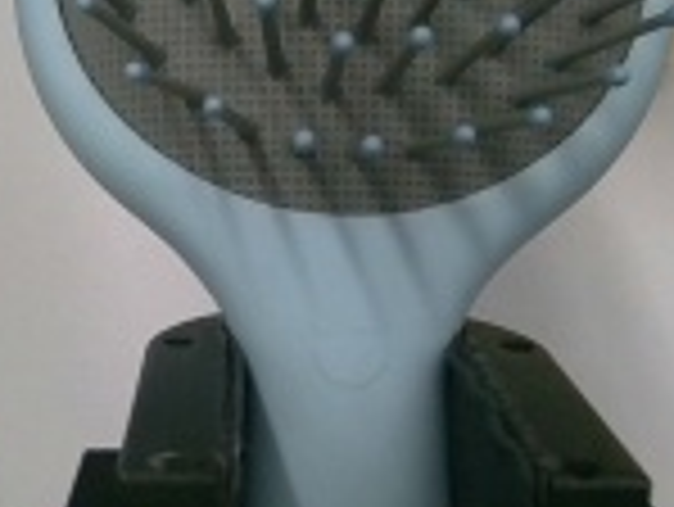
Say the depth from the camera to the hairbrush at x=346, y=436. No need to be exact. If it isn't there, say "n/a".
9 cm.
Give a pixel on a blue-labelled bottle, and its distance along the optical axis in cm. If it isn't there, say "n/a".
n/a
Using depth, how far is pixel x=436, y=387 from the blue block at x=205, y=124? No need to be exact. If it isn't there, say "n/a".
n/a
